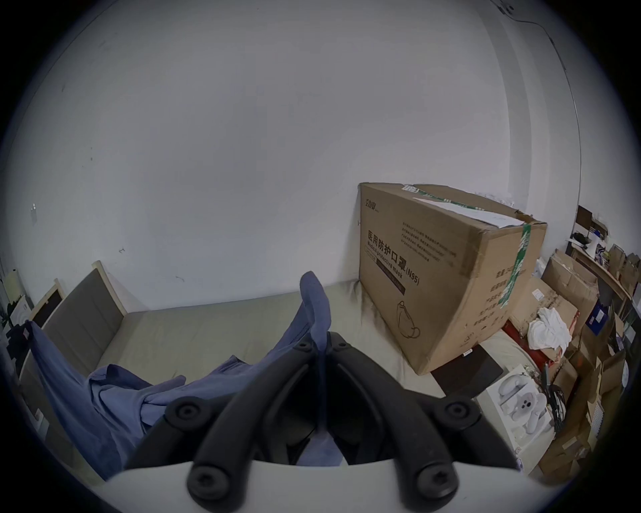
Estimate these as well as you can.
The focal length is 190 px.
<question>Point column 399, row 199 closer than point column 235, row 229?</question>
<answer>yes</answer>
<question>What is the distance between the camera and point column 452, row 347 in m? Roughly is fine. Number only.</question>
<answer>0.43</answer>
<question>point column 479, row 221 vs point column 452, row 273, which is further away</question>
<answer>point column 452, row 273</answer>
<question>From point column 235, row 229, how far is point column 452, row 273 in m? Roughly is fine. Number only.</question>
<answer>0.79</answer>
